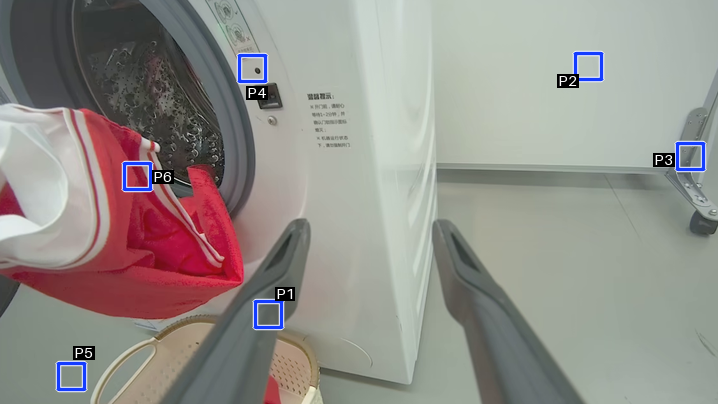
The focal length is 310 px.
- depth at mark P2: 73.4 centimeters
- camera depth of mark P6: 25.4 centimeters
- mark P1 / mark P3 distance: 109.7 centimeters
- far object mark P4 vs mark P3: mark P3
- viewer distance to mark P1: 7.5 centimeters
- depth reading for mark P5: 56.6 centimeters
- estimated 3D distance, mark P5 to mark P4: 72.8 centimeters
